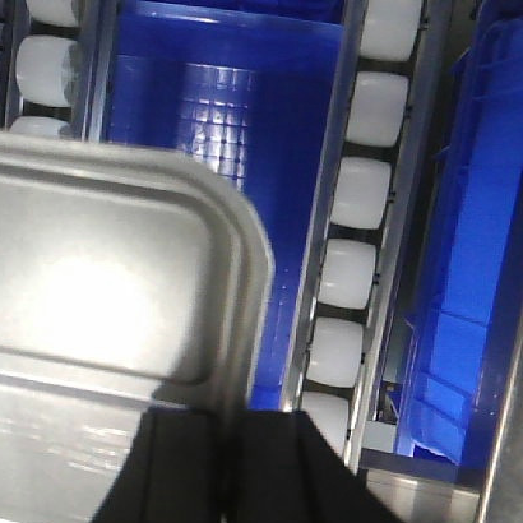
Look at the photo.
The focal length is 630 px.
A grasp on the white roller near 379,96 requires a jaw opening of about 22mm.
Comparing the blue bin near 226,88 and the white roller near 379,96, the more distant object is the blue bin.
